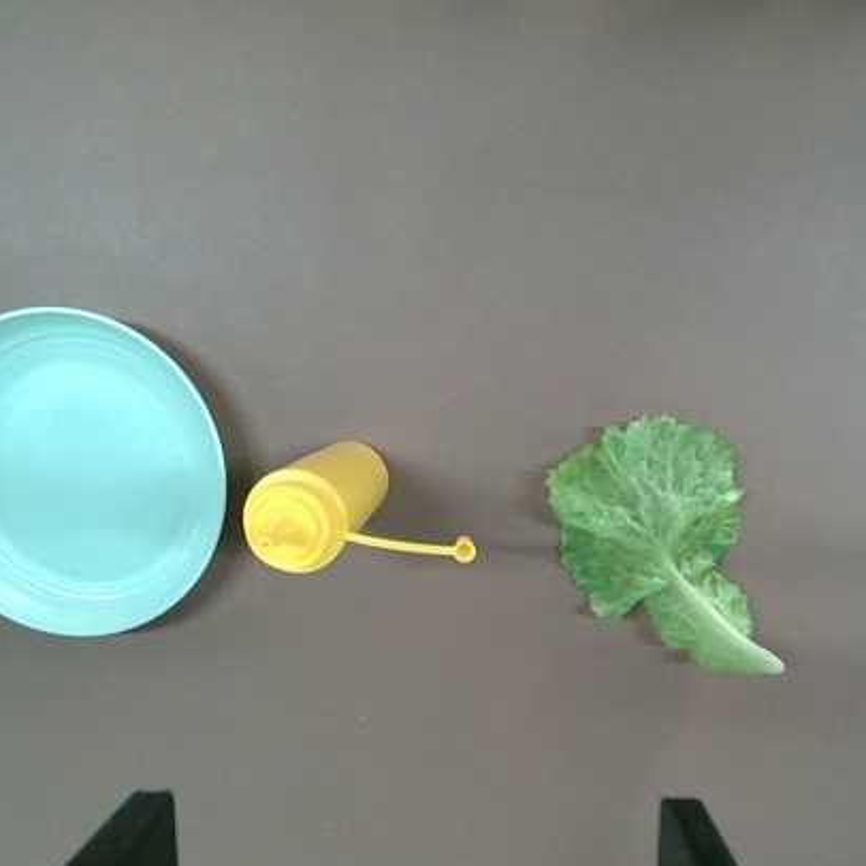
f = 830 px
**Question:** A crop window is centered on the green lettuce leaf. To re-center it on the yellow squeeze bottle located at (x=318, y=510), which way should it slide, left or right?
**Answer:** left

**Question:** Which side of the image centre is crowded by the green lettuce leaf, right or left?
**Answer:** right

